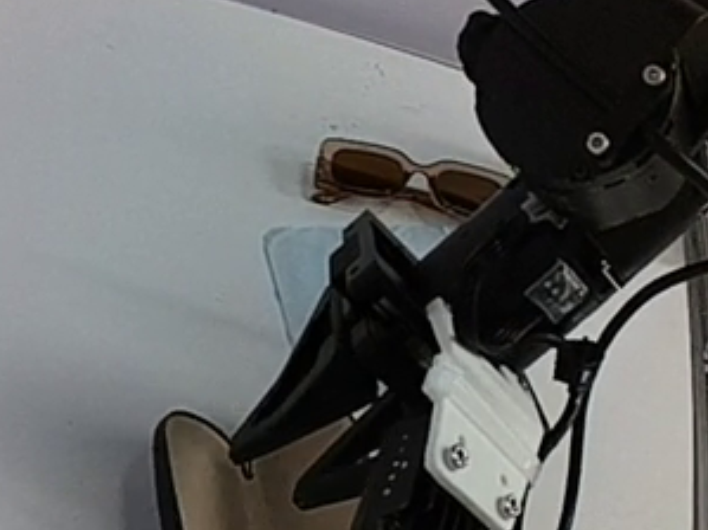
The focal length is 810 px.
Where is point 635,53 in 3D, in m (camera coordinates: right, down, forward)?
(0.076, -0.056, 0.203)

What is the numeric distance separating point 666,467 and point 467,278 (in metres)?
0.267

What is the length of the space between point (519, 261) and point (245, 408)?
214 mm

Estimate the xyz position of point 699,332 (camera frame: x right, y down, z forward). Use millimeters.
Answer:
(252, 49, 553)

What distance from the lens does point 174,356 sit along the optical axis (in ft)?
1.461

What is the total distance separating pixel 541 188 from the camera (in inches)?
8.47

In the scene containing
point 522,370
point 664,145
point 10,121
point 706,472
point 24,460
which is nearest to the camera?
point 664,145

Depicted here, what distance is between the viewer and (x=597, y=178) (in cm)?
20.6

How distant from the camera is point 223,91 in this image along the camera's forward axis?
0.640 meters

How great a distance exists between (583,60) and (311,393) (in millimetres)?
151

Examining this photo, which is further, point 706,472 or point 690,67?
point 706,472

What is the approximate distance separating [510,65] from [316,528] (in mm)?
241

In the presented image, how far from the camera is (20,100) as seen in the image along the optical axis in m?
0.582

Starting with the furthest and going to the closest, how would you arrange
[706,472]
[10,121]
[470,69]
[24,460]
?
[10,121], [706,472], [24,460], [470,69]

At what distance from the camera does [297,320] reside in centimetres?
48.3

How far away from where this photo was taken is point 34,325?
43.9cm

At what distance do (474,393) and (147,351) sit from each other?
0.814 feet

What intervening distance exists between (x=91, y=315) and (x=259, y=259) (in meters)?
0.116

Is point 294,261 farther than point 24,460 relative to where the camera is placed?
Yes

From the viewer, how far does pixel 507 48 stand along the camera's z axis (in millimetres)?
218

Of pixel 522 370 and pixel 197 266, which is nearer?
pixel 522 370

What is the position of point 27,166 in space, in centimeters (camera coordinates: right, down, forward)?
(-22.8, -6.9, 53.2)

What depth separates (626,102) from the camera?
0.658ft
